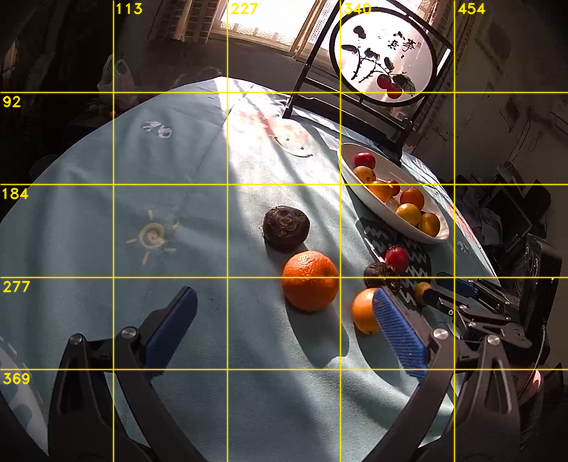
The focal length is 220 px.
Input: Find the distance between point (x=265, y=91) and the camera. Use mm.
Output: 607
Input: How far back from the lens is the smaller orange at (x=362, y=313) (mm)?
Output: 151
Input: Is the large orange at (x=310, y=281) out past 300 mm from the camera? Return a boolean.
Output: False
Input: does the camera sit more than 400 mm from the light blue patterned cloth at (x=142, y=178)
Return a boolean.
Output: False
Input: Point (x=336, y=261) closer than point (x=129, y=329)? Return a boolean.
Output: False
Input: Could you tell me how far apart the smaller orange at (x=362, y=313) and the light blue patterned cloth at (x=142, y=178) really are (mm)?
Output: 233
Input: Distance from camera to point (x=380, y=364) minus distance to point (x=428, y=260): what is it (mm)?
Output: -137
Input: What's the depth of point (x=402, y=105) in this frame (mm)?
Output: 471
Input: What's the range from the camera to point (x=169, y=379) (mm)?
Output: 89
